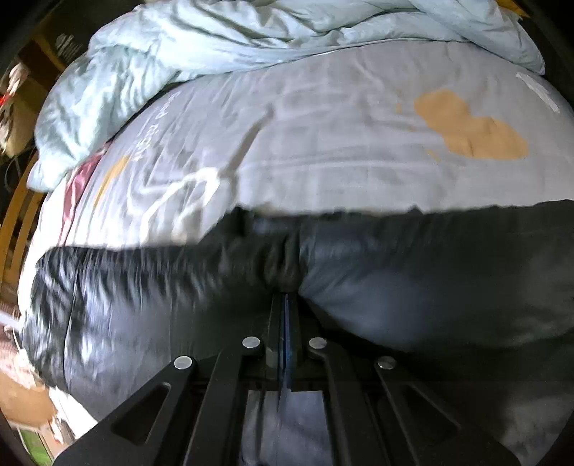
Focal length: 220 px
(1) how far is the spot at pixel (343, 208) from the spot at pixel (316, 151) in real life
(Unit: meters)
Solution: About 0.064 meters
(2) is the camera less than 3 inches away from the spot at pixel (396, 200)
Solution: Nope
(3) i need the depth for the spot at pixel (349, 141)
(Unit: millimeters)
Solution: About 173 millimeters
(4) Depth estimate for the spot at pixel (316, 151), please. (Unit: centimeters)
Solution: About 18.2 centimeters
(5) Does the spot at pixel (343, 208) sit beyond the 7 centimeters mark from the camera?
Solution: Yep
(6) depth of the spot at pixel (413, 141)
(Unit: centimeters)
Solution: About 14.9 centimeters
